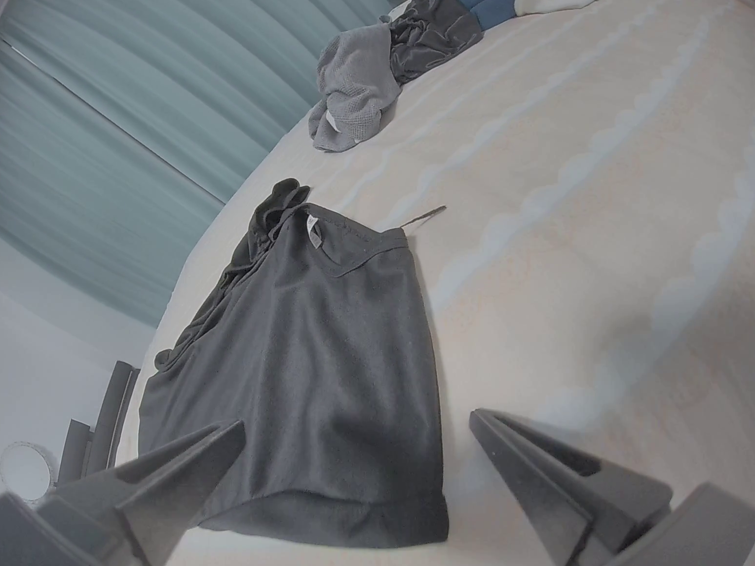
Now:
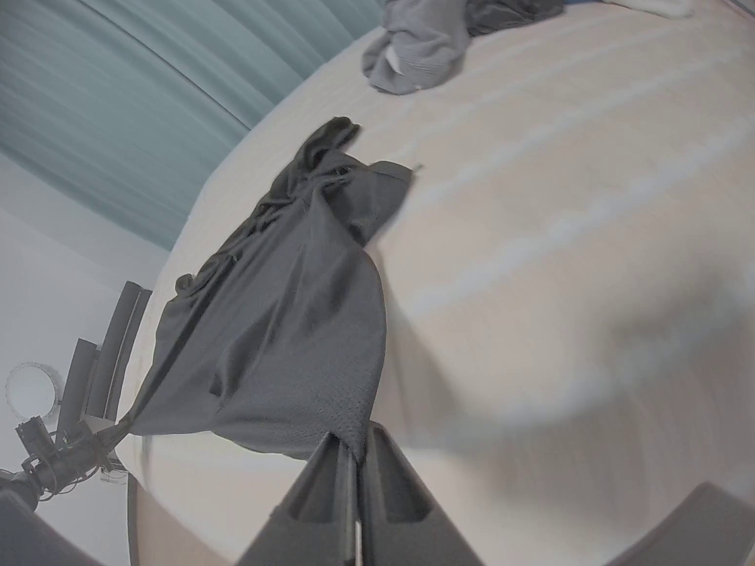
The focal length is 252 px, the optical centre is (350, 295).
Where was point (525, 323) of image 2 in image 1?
[473, 346]
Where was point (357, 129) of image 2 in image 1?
[307, 189]
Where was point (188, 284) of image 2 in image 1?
[166, 359]
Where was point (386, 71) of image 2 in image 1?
[327, 132]
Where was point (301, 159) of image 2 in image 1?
[255, 223]
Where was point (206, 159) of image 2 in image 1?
[185, 235]
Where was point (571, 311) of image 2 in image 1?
[522, 320]
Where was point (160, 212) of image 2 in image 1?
[145, 290]
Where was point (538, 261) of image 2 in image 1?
[477, 276]
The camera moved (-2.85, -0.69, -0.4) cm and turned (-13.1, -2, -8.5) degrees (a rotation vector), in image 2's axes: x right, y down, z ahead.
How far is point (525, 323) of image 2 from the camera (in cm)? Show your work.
Match in image 1: (473, 346)
Lens distortion: too large to triangulate
Estimated depth ≈ 10.1 cm
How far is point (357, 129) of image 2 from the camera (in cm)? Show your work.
Match in image 1: (307, 189)
Lens distortion: too large to triangulate
Estimated depth ≈ 27.6 cm
